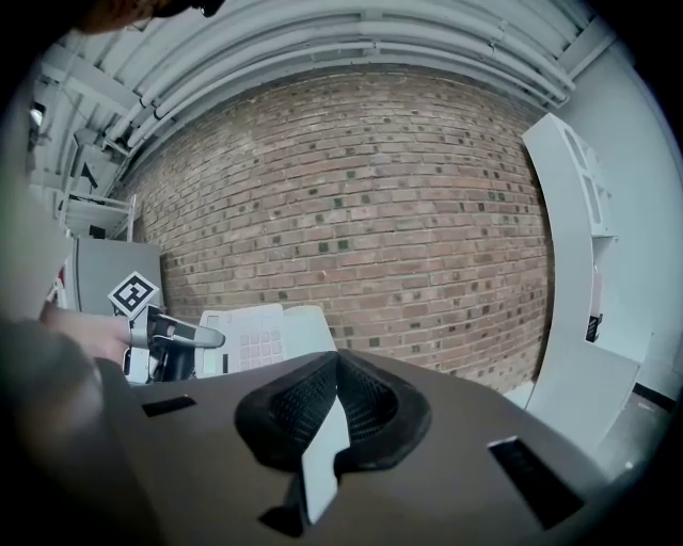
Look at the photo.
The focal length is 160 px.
Relative to the camera, the point at [266, 170] sits at a depth of 65.2 cm.
Relative to the camera, the brick wall located at [406, 193] sits at a depth of 60.4 cm.
From the look of it, the point at [258, 203] is 66.0 cm from the camera.
From the point at [254, 167] to the brick wall located at [406, 193] it is 71.4 cm.
